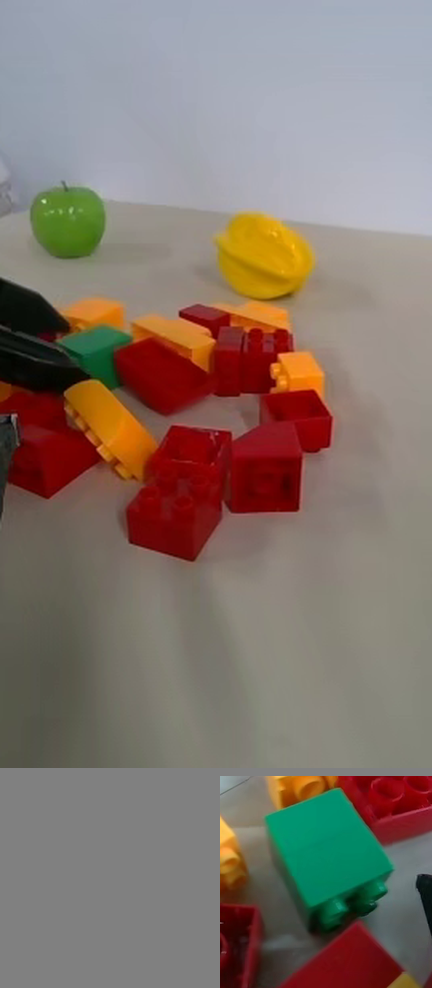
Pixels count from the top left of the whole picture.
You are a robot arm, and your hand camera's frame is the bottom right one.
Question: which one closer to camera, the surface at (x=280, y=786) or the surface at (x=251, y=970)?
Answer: The surface at (x=251, y=970)

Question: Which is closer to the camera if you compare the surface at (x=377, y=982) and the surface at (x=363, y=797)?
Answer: The surface at (x=377, y=982)

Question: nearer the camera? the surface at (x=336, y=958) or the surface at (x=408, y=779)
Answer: The surface at (x=336, y=958)

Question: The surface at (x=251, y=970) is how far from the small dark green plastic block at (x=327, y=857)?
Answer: 4.5 centimeters

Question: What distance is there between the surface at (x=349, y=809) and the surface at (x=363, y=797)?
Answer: 1.0 centimeters

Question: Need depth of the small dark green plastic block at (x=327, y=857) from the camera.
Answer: 9.9 centimeters

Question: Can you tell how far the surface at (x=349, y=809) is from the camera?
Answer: 10.9 centimeters

